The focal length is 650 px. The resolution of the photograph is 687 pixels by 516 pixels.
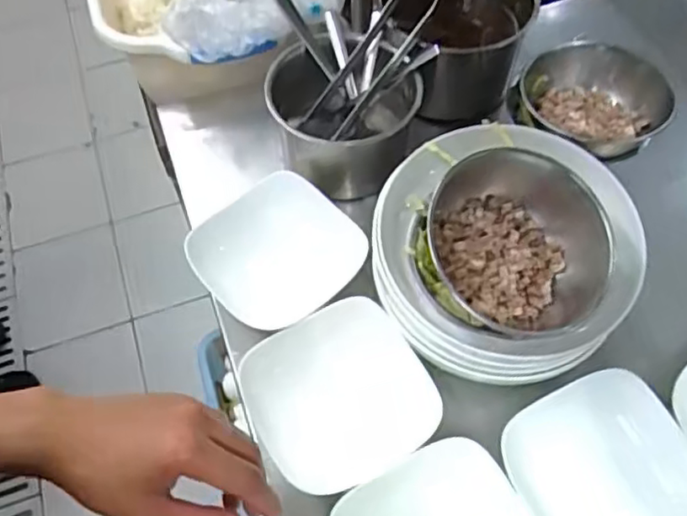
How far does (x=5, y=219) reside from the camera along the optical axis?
1.80 metres

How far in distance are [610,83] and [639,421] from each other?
1.188ft

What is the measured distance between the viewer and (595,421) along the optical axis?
53.1 cm

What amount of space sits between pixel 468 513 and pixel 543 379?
134mm

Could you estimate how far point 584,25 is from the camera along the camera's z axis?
94.8 cm

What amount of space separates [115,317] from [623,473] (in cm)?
142.6

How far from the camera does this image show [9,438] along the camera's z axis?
0.35 metres

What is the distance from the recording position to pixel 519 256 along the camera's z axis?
0.54 metres

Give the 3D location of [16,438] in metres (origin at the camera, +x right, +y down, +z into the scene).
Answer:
(-0.177, 0.098, 0.350)

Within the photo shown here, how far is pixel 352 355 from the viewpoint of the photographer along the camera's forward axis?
57.9cm

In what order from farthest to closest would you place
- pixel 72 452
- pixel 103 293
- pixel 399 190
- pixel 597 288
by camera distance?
pixel 103 293 → pixel 399 190 → pixel 597 288 → pixel 72 452

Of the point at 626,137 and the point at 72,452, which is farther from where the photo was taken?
the point at 626,137

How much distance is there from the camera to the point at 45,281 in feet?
5.69

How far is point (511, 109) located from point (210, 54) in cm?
35.8

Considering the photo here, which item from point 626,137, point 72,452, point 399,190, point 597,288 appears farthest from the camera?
point 626,137

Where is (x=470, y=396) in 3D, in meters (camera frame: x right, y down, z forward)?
(0.116, 0.127, 0.594)

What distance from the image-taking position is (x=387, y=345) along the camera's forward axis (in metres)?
0.58

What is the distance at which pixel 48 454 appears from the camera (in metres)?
0.35

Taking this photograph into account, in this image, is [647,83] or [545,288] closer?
[545,288]

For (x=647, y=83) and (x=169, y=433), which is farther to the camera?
(x=647, y=83)

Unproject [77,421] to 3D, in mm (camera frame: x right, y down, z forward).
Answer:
(-150, 92, 366)

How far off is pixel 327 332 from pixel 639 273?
273 mm

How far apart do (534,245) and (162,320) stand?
131.0 centimetres
